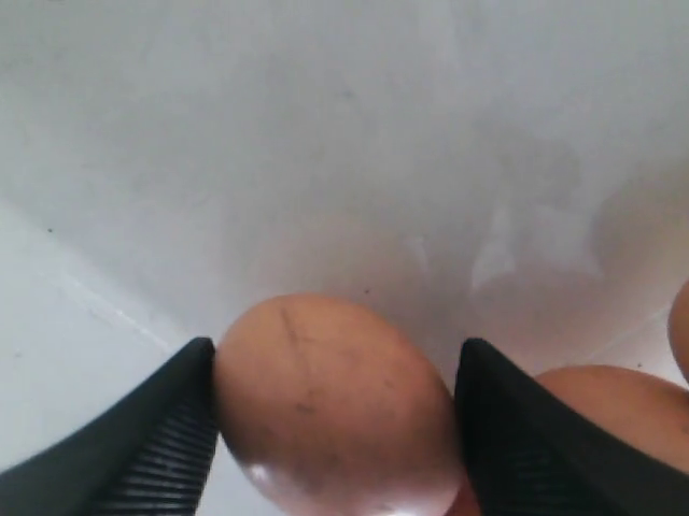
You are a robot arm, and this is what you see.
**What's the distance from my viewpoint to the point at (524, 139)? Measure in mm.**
~118 mm.

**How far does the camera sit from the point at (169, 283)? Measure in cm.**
~13.5 cm.

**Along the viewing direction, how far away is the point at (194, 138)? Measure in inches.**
~4.6 in.

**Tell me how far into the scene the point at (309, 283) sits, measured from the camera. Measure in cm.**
~13.5 cm.

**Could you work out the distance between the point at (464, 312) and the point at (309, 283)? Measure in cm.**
~4.0 cm.

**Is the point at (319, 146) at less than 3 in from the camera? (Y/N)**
N.

